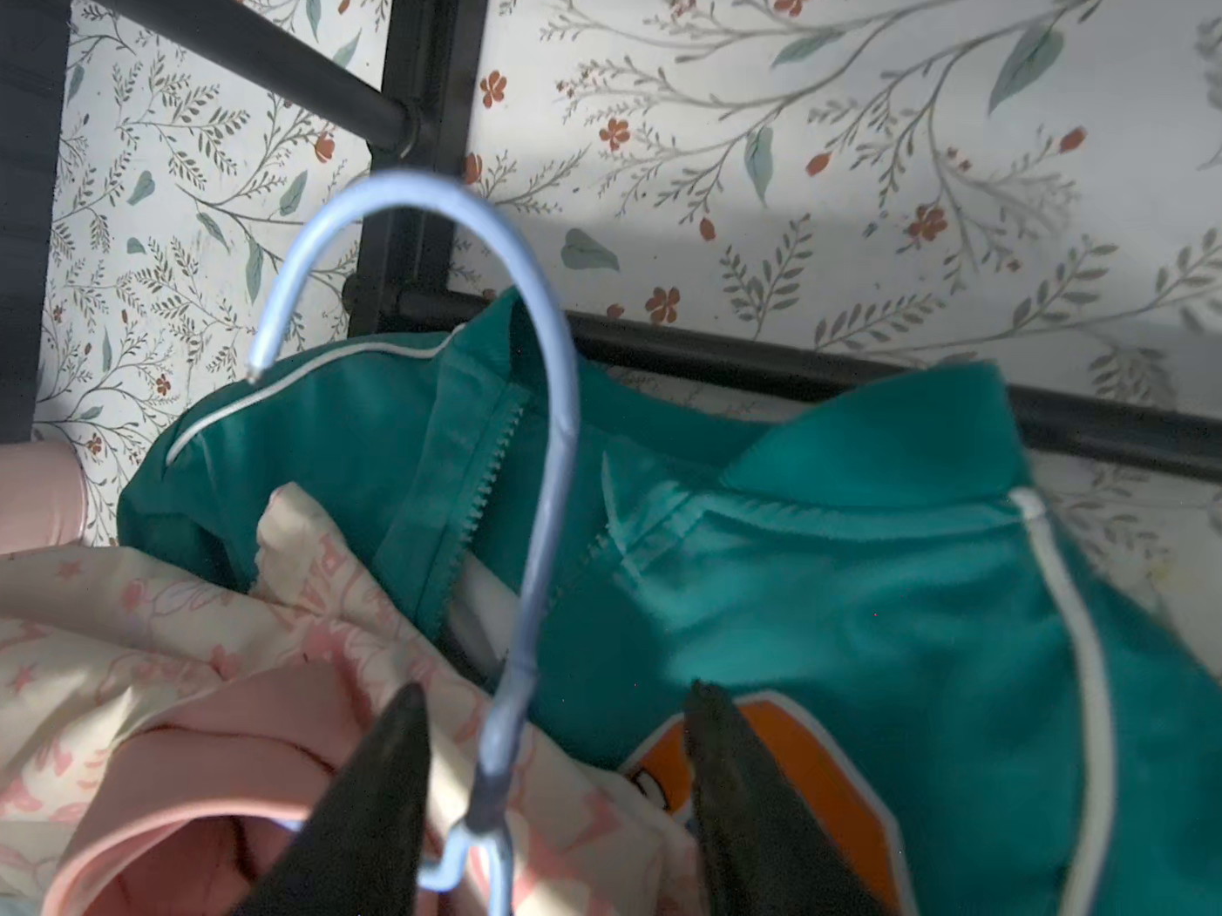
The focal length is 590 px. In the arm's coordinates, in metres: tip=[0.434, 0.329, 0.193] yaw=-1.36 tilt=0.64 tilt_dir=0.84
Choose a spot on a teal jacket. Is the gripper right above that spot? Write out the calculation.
Teal jacket: pixel (811, 558)
Going straight down, the gripper lands at: (661, 610)
Gap right in the picture ~ 0.035 m
Gap up in the picture ~ 0.016 m
Picture right, in the arm's axes = (cos(yaw), sin(yaw)) = (cos(-1.36), sin(-1.36)) = (0.209, -0.978)
Picture up, in the arm's axes = (-sin(yaw), cos(yaw)) = (0.978, 0.209)
Move = gap right * picture right + gap up * picture up = 0.035 * (0.209, -0.978) + 0.016 * (0.978, 0.209) = (0.023, -0.031) m
Goal = tip + move = (0.434, 0.329) + (0.023, -0.031) = (0.457, 0.298) m
Distance to move = sqrt(0.023**2 + (-0.031)**2) = 0.039 m
Lined up (within 0.02 m)? 0.039 >= 0.02, so no
